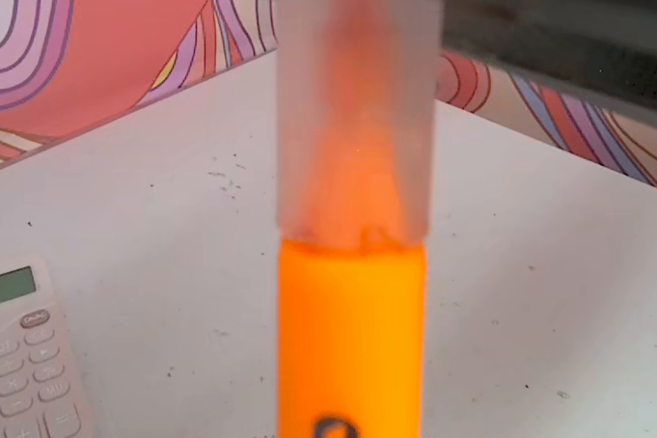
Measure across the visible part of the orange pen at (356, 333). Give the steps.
Physical size ≈ 1.4 cm
Edge pixels: (277, 333), (422, 333)
Apparent size = 422 - 277 = 145 px
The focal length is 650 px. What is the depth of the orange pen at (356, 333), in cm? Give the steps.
Distance = focal length · physical size / apparent size = 650 · 1.4 / 145 = 6.3 cm
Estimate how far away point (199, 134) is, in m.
0.706
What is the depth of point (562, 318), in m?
0.513
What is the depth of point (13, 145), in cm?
67.2
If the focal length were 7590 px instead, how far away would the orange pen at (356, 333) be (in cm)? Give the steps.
Distance = focal length · physical size / apparent size = 7590 · 1.4 / 145 = 73.3 cm
